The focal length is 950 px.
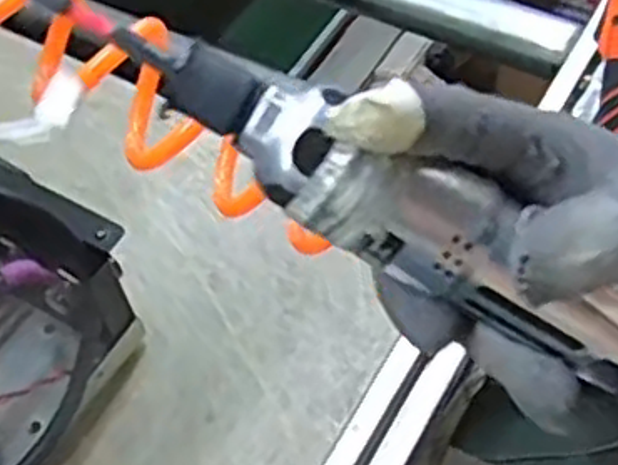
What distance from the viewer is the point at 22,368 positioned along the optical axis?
2.029ft

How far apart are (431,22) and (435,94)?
531 millimetres

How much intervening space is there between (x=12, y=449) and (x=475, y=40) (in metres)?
0.460

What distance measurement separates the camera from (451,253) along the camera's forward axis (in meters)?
0.274

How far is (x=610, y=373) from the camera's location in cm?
28.9

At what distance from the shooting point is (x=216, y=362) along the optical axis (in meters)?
0.589

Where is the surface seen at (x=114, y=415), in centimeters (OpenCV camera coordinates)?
(-11.5, 10.8, 57.8)

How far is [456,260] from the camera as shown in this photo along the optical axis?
275mm

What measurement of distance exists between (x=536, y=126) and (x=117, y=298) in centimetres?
33.8

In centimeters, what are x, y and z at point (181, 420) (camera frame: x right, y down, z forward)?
(-7.5, 11.0, 57.0)

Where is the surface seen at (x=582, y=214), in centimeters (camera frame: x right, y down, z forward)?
(7.2, -0.5, 25.0)

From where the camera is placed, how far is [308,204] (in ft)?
0.899

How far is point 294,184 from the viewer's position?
27.2cm

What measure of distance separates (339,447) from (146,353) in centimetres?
13.4

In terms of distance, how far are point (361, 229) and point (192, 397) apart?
330mm

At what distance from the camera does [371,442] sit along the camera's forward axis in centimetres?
55.7

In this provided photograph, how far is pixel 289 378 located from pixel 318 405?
0.024m

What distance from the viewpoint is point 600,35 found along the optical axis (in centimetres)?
63.5
